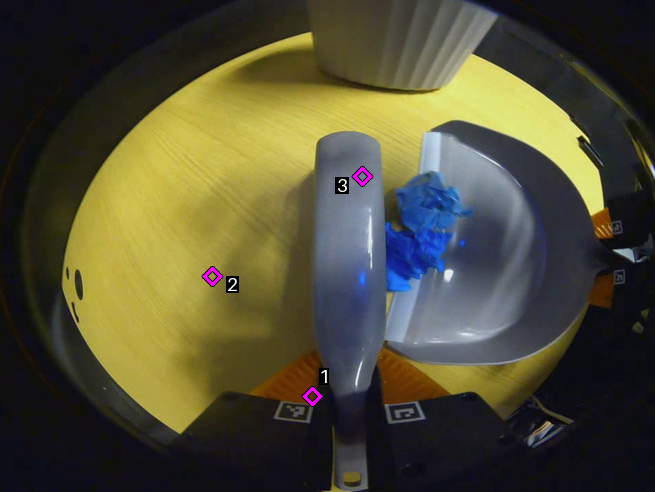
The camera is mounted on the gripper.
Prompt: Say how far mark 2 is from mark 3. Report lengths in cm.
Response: Straight line: 14.6cm.

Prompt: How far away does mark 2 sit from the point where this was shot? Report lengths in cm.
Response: I'd estimate 16.3cm.

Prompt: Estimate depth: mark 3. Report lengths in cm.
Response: That's 10.1cm.

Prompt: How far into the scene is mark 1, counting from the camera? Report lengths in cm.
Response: The camera is 7.2cm from mark 1.

